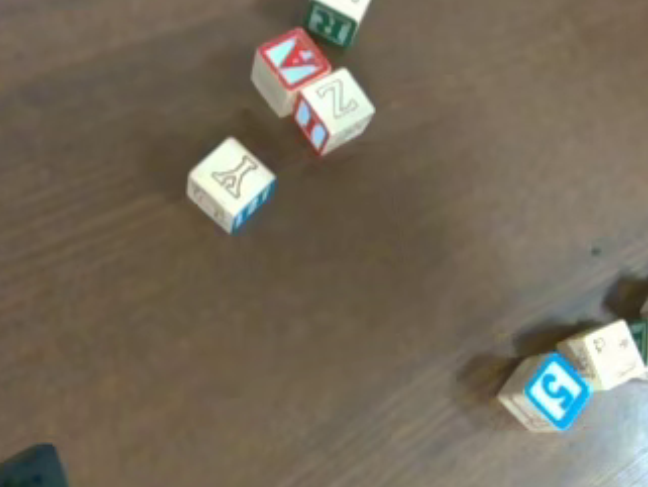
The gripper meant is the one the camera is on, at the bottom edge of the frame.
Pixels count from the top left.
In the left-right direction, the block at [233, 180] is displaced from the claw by 8 cm left.
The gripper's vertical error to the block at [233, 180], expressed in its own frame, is 4 cm down.
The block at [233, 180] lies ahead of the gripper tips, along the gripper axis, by 23 cm.
